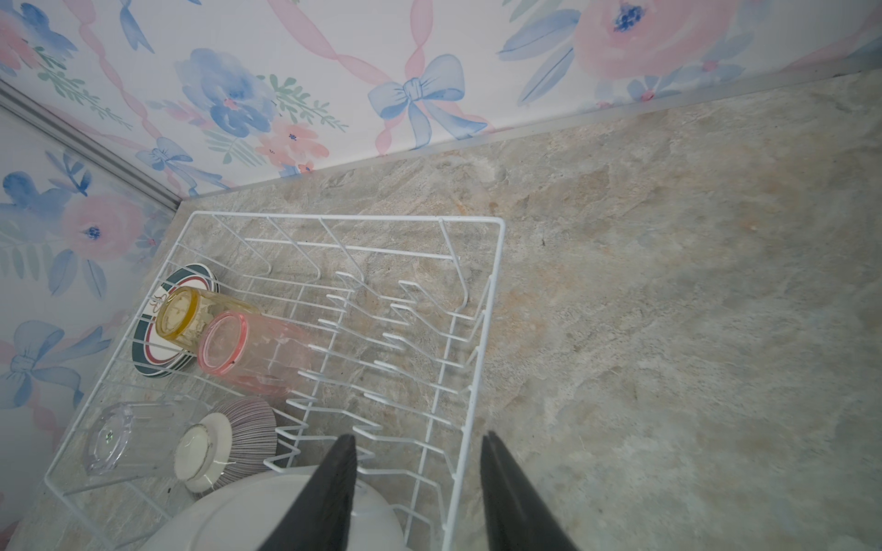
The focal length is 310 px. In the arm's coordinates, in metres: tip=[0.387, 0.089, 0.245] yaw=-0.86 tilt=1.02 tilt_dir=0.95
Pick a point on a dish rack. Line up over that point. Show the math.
Dish rack: pixel (384, 283)
Spot straight below the gripper: (506, 456)
Offset right in the image ≈ -0.132 m
Offset up in the image ≈ 0.192 m
Image right, in the arm's axes = (cos(yaw), sin(yaw)) = (cos(-0.86), sin(-0.86)) = (0.652, -0.758)
Image up, in the arm's axes = (-sin(yaw), cos(yaw)) = (0.758, 0.652)
Move = offset right × image right + offset up × image up = -0.132 × (0.652, -0.758) + 0.192 × (0.758, 0.652) = (0.059, 0.225) m
New position = tip + move = (0.387, 0.089) + (0.059, 0.225) = (0.446, 0.314) m
Length of the move = √(0.059² + 0.225²) = 0.233 m
Lined up already (within 0.02 m)? 0.233 ≥ 0.02, so no
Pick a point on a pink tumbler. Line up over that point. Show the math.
Pink tumbler: pixel (255, 351)
Spot straight below the gripper: (506, 456)
Offset right in the image ≈ -0.235 m
Offset up in the image ≈ 0.096 m
Image right, in the arm's axes = (cos(yaw), sin(yaw)) = (cos(-0.86), sin(-0.86)) = (0.652, -0.758)
Image up, in the arm's axes = (-sin(yaw), cos(yaw)) = (0.758, 0.652)
Move = offset right × image right + offset up × image up = -0.235 × (0.652, -0.758) + 0.096 × (0.758, 0.652) = (-0.080, 0.241) m
New position = tip + move = (0.387, 0.089) + (-0.080, 0.241) = (0.307, 0.330) m
Length of the move = √((-0.080)² + 0.241²) = 0.254 m
Lined up already (within 0.02 m)? 0.254 ≥ 0.02, so no
